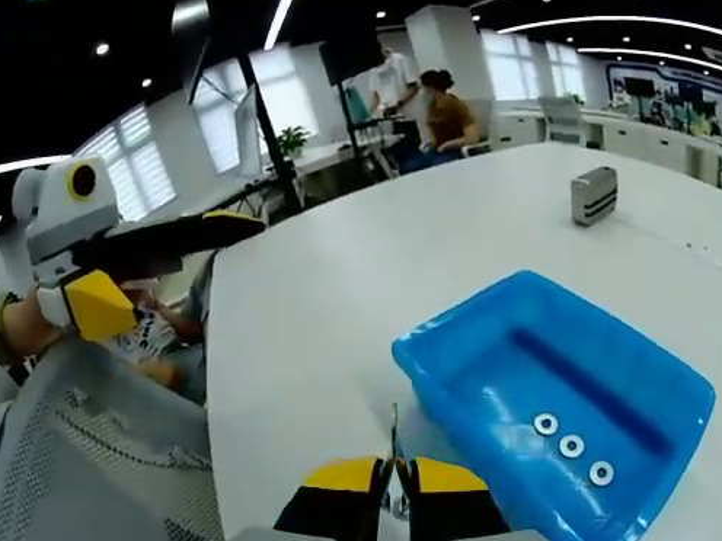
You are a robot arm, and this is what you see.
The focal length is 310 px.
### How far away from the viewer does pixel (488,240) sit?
Measured from the camera, pixel (488,240) is 37.1 cm away.

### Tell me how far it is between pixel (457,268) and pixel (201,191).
Going straight from pixel (457,268) to pixel (201,191) covers 423.7 cm.

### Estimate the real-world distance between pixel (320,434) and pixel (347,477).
A string stretched from pixel (320,434) to pixel (347,477) would measure 13.0 cm.

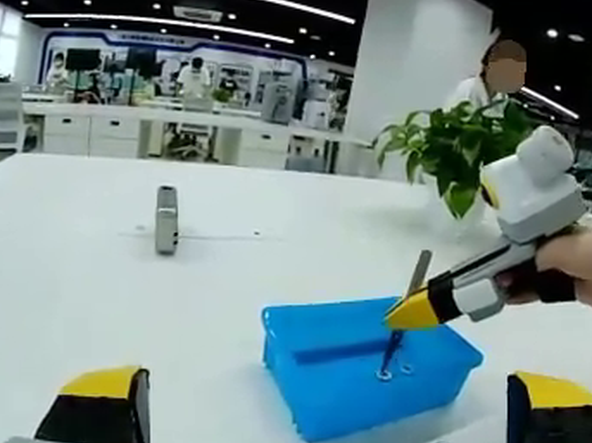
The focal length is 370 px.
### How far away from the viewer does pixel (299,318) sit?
Measured from the camera, pixel (299,318) is 32.3 cm away.

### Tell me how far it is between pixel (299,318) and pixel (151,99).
Going straight from pixel (299,318) to pixel (151,99) covers 515.8 cm.

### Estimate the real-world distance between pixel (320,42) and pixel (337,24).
A string stretched from pixel (320,42) to pixel (337,24) would measure 35.6 cm.

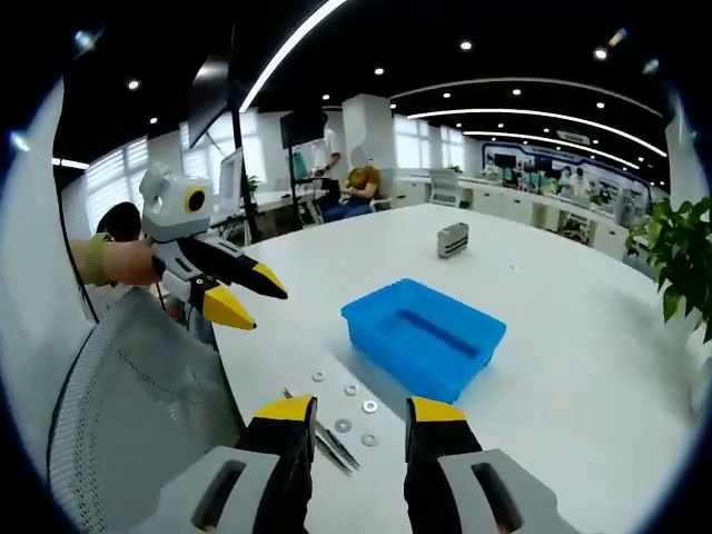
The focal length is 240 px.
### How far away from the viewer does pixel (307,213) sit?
Measured from the camera, pixel (307,213) is 247.8 cm away.

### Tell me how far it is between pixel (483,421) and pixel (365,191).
Going straight from pixel (483,421) to pixel (365,191) covers 214.6 cm.

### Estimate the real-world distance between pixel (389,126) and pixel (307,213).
A string stretched from pixel (389,126) to pixel (307,213) would measure 246.7 cm.

